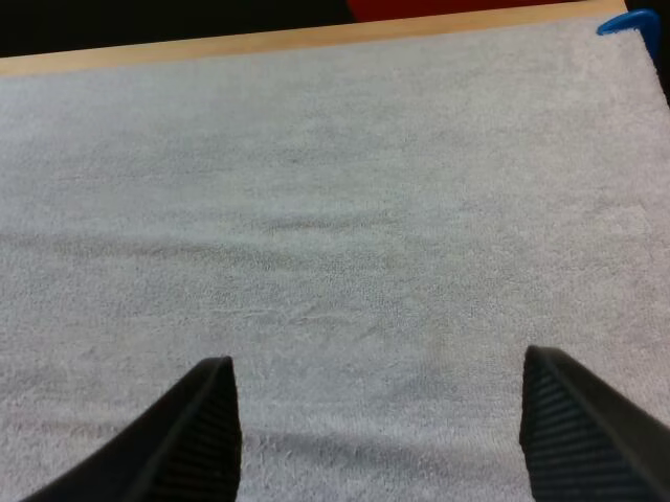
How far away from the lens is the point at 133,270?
0.48 metres

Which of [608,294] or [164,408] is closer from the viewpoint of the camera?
[164,408]

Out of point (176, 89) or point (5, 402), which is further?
point (176, 89)

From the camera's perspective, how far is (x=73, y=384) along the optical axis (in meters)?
0.42

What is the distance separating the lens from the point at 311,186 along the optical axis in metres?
0.52

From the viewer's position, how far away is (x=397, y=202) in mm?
486

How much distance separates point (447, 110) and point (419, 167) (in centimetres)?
8.0

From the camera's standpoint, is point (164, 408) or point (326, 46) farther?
point (326, 46)

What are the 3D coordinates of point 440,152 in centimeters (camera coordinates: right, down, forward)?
(7.9, -8.9, 51.9)

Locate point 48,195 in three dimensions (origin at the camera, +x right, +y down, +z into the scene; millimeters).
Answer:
(-260, -58, 569)

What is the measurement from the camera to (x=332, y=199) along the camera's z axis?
0.50 metres

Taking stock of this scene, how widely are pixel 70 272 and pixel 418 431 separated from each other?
0.30 meters

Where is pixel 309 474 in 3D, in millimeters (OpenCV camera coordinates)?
(-18, 116, 347)

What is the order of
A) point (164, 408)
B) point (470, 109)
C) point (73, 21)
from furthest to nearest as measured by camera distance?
point (73, 21) > point (470, 109) > point (164, 408)

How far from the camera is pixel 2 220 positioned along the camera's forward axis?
0.56m

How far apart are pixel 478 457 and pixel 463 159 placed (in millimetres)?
252

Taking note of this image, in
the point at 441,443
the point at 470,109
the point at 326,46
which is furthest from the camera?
the point at 326,46

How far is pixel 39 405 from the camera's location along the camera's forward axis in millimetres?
410

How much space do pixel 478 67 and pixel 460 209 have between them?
0.19m

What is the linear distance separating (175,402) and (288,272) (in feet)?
1.16

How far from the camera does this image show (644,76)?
0.54 metres

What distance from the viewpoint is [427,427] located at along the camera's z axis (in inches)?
13.96

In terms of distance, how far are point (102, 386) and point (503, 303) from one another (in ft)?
0.86
